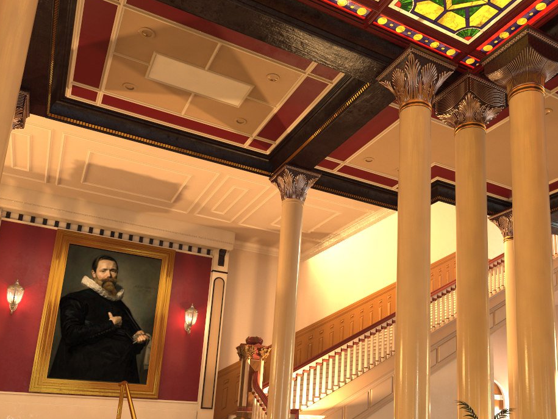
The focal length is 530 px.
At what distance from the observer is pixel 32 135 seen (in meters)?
9.41

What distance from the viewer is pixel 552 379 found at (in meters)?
4.46

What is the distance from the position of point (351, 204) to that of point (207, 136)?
3.67m

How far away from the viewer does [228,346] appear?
41.9ft

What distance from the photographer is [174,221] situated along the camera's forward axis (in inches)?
496

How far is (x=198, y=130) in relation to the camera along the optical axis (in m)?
8.61

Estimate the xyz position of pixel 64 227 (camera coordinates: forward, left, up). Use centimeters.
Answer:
(1198, 463, -43)

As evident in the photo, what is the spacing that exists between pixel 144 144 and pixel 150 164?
2.33 feet

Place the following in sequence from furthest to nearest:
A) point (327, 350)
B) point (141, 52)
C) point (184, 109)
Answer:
point (327, 350) > point (184, 109) > point (141, 52)

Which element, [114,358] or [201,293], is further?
[201,293]

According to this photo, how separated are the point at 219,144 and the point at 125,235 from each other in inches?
185

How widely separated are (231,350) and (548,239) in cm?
918

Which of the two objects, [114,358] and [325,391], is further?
[114,358]

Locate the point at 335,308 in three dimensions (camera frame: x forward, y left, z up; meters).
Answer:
(14.32, -1.58, -2.72)

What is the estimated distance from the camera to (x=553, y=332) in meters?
4.63

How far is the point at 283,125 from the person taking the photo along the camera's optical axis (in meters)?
8.28

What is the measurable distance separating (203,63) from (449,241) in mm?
12050

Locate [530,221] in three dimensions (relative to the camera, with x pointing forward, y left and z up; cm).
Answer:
(505, -245, -10)

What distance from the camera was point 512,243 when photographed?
9.55m

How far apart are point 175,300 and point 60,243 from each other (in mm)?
2726

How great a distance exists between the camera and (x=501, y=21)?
593cm

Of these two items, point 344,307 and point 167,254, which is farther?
point 344,307

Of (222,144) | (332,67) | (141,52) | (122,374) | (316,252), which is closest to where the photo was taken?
(332,67)
